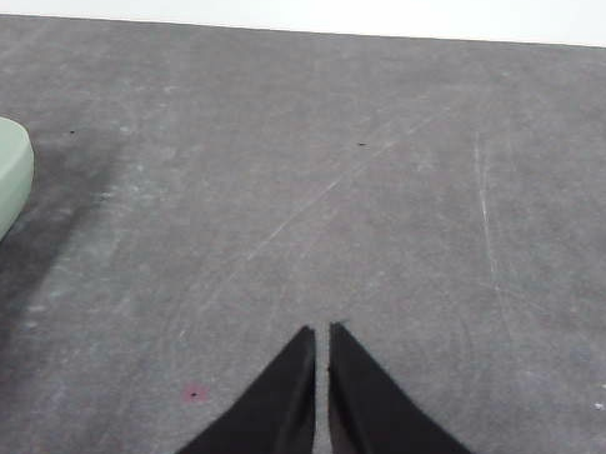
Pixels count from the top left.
Give me the direct distance from the point at (239, 304) to the point at (133, 11). Use a full sentence. Answer: In the real scene, the point at (239, 304) and the point at (133, 11) are separated by 0.512m, point to point.
Give me the direct distance from the point at (585, 131) to the point at (233, 232). Use a full sentence. Answer: In the real scene, the point at (585, 131) and the point at (233, 232) are separated by 0.346m, point to point.
Give me the direct distance from the point at (481, 348) to the point at (164, 3). Use a full sentence. Answer: In the real scene, the point at (481, 348) and the point at (164, 3) are separated by 0.569m, point to point.
